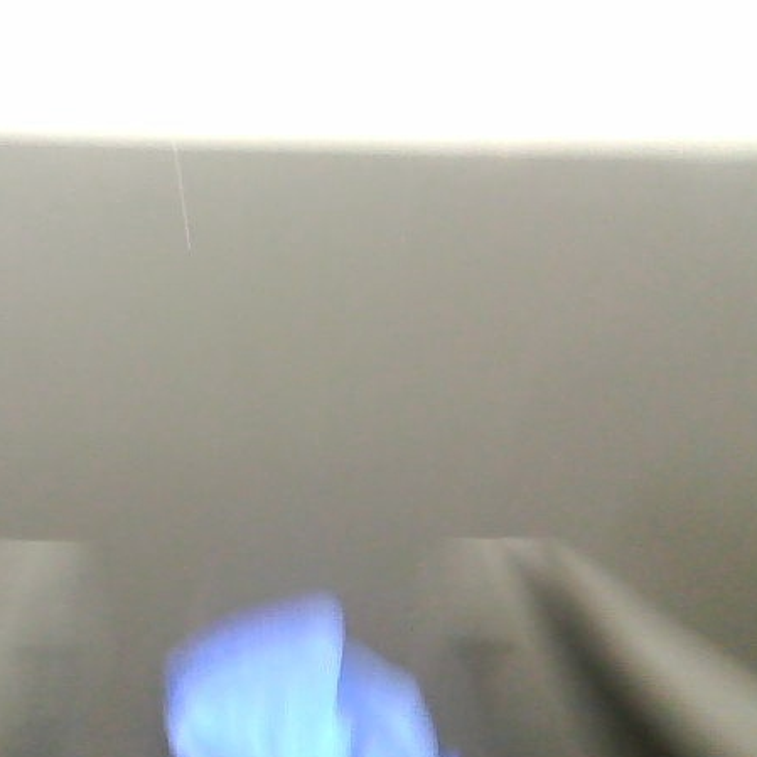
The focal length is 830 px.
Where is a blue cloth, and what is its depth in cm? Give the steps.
Position in the image: (289, 717)
Edge pixels: (167, 702), (422, 702)
Span in the image = 422 - 167 = 255 px
True span ~ 10.8 cm
Distance = focal length * true span / span in the image = 830 * 10.8 / 255 = 35.2 cm
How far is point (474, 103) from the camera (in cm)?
66.6
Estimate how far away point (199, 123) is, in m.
0.693
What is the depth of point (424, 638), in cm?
37.7
